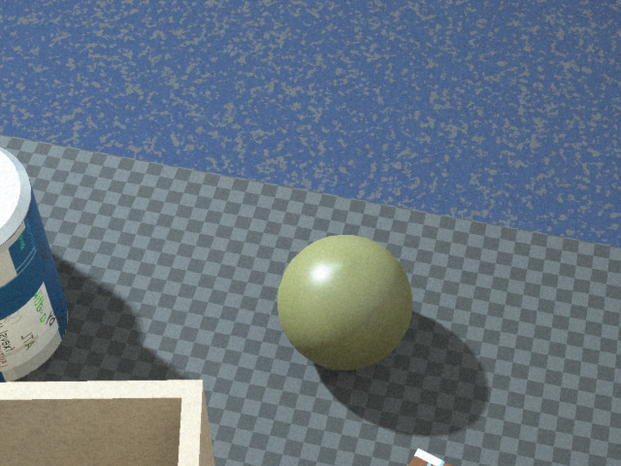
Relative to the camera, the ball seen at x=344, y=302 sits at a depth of 56 cm.
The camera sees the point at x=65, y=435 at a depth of 42 cm.
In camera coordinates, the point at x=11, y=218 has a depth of 52 cm.
